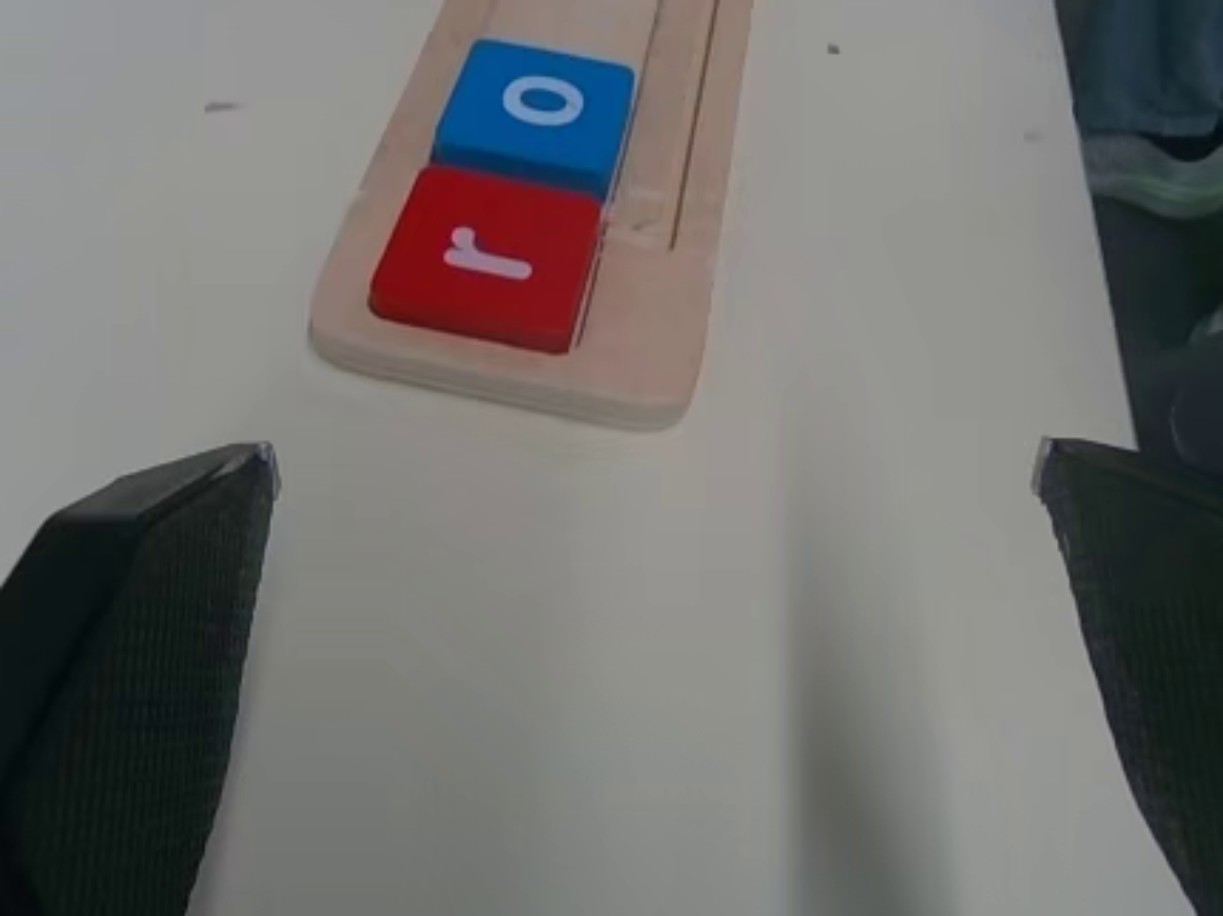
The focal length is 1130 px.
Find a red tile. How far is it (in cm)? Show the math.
Location: (490, 257)
Endpoints: (389, 238), (590, 278)
Size in the image = sqrt((590 - 389)^2 + (278 - 238)^2) = 205 px
True size: about 3.4 cm
Distance from the camera = focal length * true size / size in the image = 1130 * 3.4 / 205 = 18.7 cm
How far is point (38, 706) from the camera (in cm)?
6.2
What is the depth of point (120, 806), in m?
0.07
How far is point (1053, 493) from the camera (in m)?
0.10
